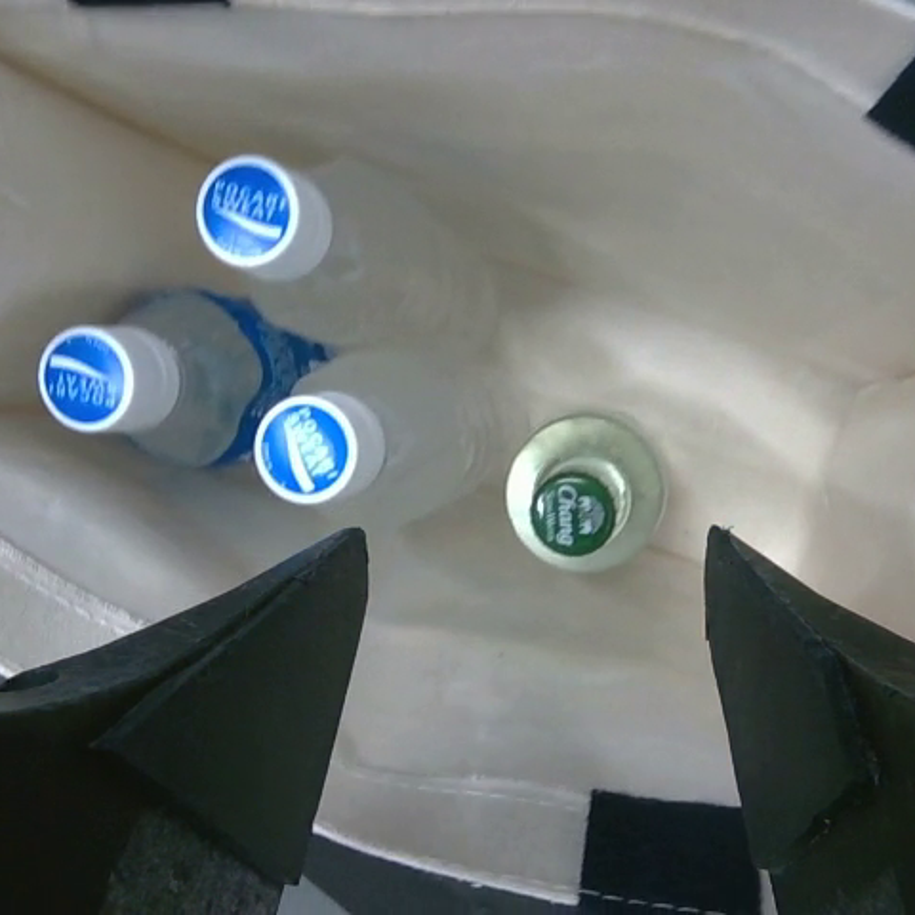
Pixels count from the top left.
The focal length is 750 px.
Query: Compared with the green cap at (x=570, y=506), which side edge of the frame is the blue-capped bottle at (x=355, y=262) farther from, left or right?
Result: right
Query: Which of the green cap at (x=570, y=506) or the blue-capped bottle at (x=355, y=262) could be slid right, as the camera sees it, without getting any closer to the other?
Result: the green cap
